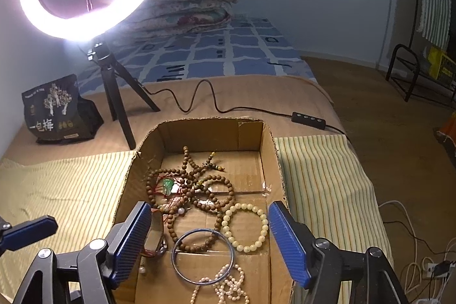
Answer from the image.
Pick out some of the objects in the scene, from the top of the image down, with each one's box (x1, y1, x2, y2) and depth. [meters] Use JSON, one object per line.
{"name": "black snack bag", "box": [22, 74, 104, 143], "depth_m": 0.353}
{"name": "black inline remote control", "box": [291, 112, 326, 130], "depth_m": 0.335}
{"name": "white bead necklace", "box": [222, 203, 269, 253], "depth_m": 0.226}

